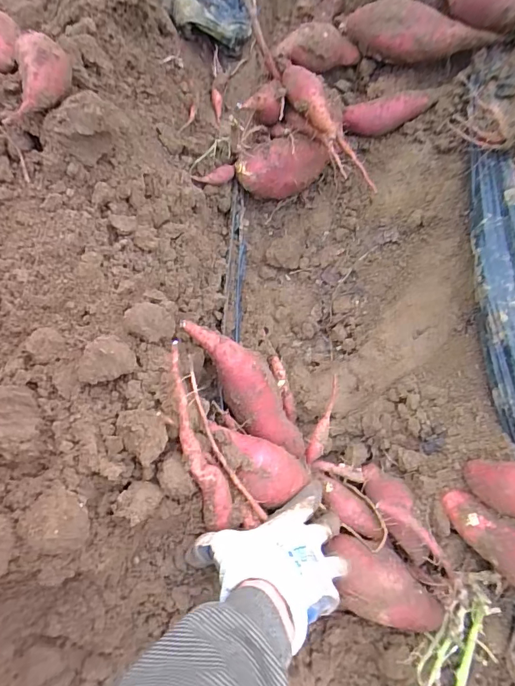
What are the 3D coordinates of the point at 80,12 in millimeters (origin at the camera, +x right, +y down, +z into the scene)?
(-223, -418, 543)

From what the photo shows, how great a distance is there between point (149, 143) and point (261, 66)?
12.07 inches

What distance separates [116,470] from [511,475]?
0.367 m

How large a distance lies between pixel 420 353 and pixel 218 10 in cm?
65.4

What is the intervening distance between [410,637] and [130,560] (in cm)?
31.2

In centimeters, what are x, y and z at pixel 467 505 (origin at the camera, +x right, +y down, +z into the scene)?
(22.0, 17.0, 45.0)

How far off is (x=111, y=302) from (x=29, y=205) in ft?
0.477

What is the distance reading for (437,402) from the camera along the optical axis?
522 millimetres

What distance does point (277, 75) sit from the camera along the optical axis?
67.1 cm

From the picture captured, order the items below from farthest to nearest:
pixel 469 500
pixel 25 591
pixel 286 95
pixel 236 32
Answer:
pixel 236 32 > pixel 286 95 > pixel 469 500 > pixel 25 591

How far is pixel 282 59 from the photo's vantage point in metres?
0.655

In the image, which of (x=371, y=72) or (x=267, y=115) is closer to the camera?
(x=267, y=115)

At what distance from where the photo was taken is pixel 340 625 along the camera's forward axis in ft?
1.537

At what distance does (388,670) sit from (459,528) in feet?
0.551

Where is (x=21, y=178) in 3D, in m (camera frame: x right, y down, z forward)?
(-0.257, -0.180, 0.468)

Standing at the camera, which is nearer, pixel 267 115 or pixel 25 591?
pixel 25 591

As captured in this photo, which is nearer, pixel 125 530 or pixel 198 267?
pixel 125 530

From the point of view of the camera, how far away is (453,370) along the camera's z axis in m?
0.542

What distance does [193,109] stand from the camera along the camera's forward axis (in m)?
0.639

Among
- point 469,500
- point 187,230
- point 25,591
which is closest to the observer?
point 25,591

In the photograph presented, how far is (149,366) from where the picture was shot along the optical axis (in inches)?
16.83

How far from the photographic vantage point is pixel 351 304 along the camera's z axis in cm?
64.0

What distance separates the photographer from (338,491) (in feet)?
1.640
